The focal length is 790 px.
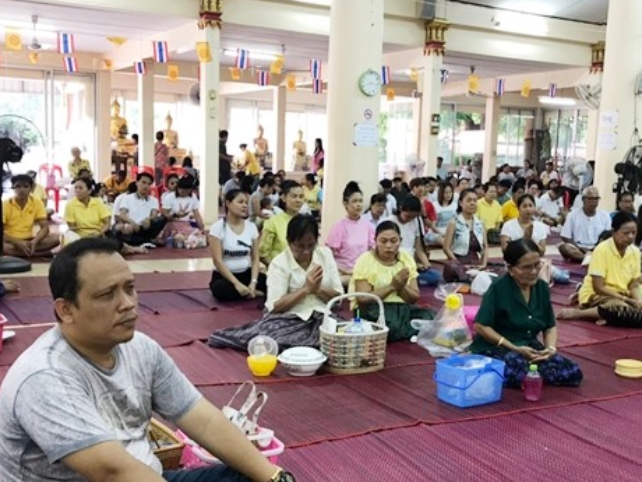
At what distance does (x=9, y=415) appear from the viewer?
1.89m

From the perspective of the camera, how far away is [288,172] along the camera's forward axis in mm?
19706

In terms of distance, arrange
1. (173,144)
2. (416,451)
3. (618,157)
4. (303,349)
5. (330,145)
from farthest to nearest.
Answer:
(173,144)
(618,157)
(330,145)
(303,349)
(416,451)

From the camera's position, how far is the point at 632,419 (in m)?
3.68

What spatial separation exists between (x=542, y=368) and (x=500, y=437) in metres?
0.88

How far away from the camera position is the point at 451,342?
15.8 ft

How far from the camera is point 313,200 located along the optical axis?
12175 millimetres

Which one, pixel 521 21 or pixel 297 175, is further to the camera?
pixel 297 175

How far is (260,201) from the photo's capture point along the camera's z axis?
11.5 meters

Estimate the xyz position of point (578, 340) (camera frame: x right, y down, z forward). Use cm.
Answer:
(176, 68, 537)

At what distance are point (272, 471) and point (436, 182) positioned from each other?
26.0ft

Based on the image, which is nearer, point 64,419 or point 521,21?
point 64,419

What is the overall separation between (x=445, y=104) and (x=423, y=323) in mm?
17414

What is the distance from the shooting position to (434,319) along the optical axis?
200 inches

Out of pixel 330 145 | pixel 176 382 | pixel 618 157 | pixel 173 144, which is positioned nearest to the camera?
pixel 176 382

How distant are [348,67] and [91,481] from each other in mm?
5987

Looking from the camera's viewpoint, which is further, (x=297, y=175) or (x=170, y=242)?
(x=297, y=175)

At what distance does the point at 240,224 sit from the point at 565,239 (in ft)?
14.0

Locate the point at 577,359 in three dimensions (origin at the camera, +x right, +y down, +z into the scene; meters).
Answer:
(1.58, 0.73, 4.83)

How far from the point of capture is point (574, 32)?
48.1 ft

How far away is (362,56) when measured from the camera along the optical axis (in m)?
7.36

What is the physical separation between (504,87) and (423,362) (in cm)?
1400

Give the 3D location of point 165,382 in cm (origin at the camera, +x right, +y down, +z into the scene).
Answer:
(-43, 39, 219)
